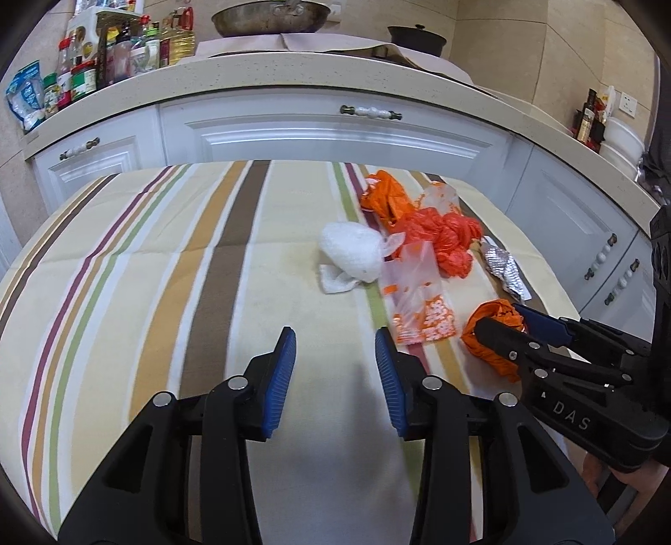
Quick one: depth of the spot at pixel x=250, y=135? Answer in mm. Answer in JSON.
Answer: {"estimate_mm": 405}
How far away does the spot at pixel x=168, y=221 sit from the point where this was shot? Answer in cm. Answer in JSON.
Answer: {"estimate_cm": 23.5}
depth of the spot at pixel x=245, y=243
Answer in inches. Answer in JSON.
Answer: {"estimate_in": 8.7}
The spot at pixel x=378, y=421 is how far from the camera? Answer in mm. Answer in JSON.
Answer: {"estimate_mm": 125}
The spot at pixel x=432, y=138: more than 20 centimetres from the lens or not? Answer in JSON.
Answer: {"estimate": true}
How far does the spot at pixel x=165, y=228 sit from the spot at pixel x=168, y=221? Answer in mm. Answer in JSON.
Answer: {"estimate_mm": 13}
